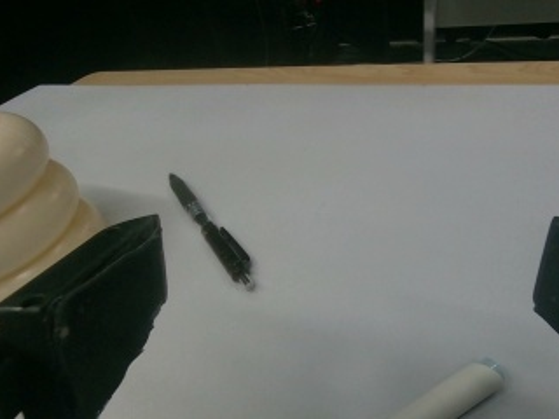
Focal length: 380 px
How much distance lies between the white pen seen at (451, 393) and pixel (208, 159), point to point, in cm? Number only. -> 26.1
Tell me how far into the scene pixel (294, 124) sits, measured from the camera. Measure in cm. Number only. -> 34.9
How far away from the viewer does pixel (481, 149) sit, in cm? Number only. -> 26.0
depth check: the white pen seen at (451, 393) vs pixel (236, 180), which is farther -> pixel (236, 180)
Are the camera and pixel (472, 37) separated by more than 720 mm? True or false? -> true
